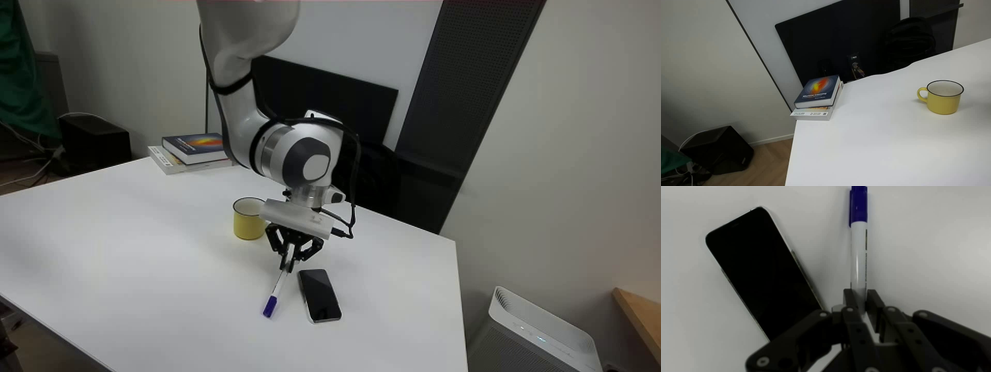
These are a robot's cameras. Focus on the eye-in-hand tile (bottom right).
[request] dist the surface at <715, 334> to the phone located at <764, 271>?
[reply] 97 mm
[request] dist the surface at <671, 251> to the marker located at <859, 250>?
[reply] 191 mm
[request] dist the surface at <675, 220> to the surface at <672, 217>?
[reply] 4 mm
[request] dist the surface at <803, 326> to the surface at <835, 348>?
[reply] 135 mm
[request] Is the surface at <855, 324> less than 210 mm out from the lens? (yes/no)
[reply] yes
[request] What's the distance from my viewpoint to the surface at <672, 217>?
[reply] 188 mm
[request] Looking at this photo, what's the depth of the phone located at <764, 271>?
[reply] 199 mm
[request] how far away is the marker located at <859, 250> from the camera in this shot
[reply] 173 mm
